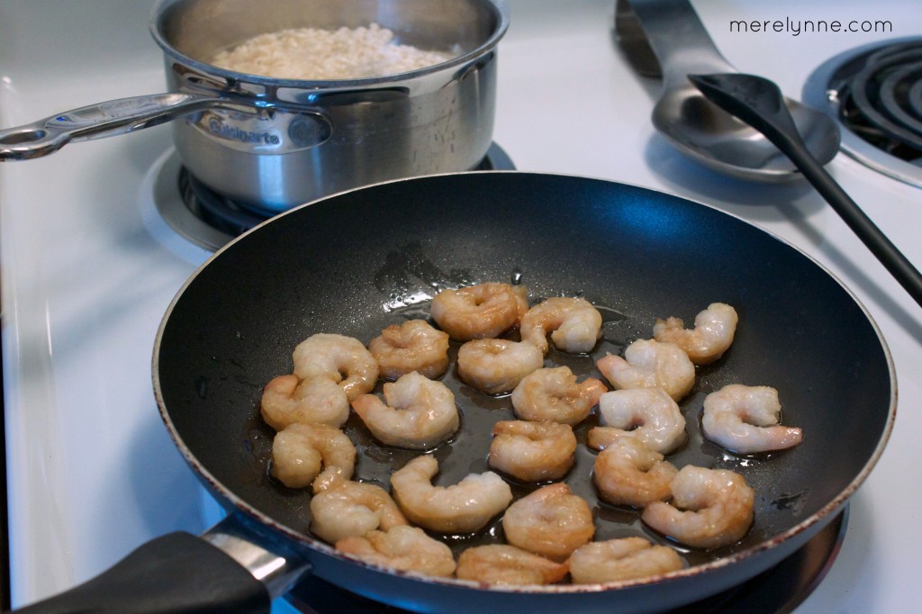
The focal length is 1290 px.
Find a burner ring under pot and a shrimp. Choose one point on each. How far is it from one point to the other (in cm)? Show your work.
Burner ring under pot: pixel (223, 212), depth: about 65.1 cm
Shrimp: pixel (448, 499), depth: about 48.3 cm
Gap across the image: about 16.7 cm
Depth gap = 65.1 - 48.3 = 16.8 cm
Distance = sqrt(gap across the image^2 + depth gap^2) = sqrt(16.7^2 + 16.8^2) = 23.7 cm
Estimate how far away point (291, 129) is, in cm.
58.0
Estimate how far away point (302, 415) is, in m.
0.525
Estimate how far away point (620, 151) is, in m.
0.740
